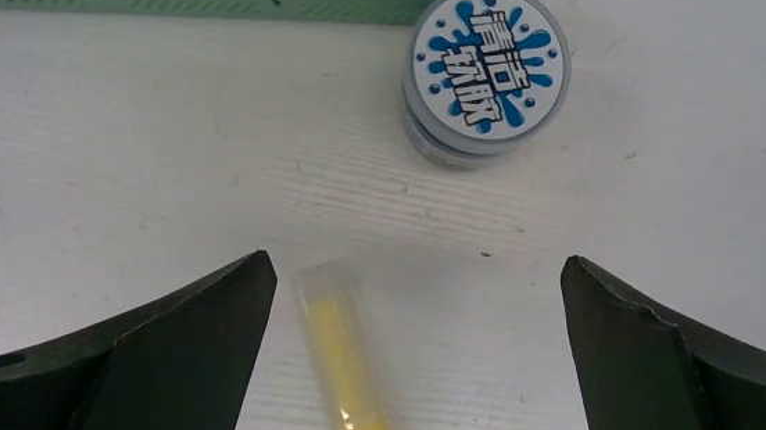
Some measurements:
Prompt: Gripper needs to go left or right to reach the round tin at (487, 74)?
A. right B. left
Response: A

Prompt: Operator check: the yellow highlighter at (351, 401) left or right of TCP?
A. left B. right
Response: A

Prompt: how far do the fingers have to go forward to get to the yellow highlighter at (351, 401)
Response: 0.005 metres.

Prompt: From the fingertips, how far forward (along the gripper axis) is the round tin at (487, 74)?
A. 0.010 metres B. 0.020 metres C. 0.082 metres D. 0.041 metres
Response: C

